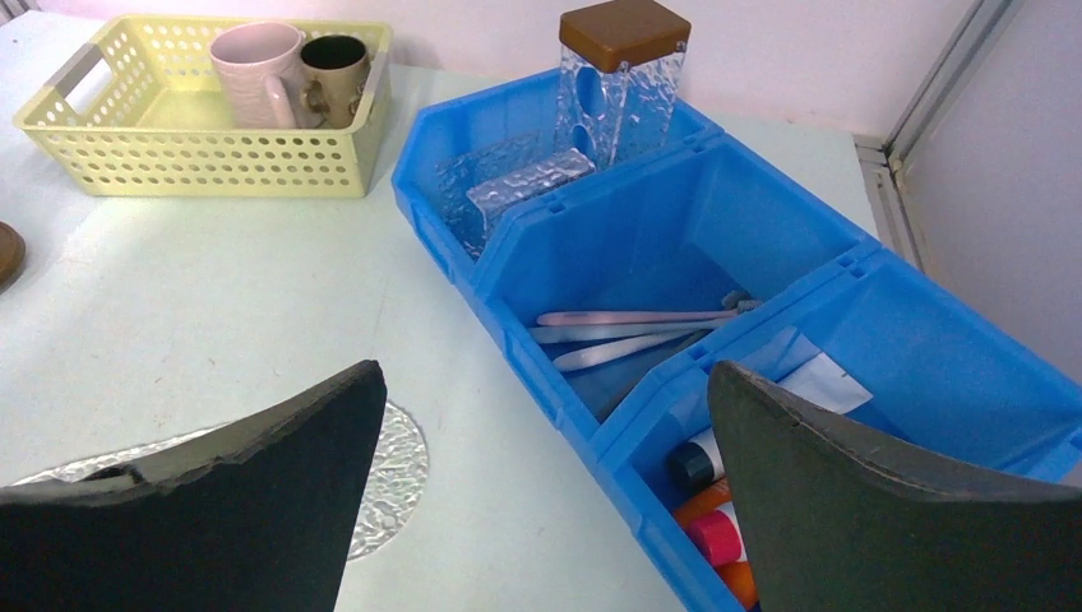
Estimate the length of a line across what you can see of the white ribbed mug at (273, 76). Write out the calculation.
True size ≈ 8.2 cm
Opposite edges: (222, 88), (304, 69)
Size in pixels = √((304 − 222)² + (88 − 69)²) = 84 px
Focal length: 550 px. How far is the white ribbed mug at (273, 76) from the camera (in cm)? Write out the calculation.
Distance from the camera = focal length × true size ÷ size in pixels = 550 × 8.2 ÷ 84 = 53.7 cm
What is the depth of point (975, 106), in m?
0.556
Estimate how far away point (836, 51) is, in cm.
61.6
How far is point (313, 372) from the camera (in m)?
0.420
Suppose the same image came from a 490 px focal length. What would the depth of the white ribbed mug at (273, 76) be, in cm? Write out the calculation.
Distance from the camera = focal length × true size ÷ size in pixels = 490 × 8.2 ÷ 84 = 47.8 cm
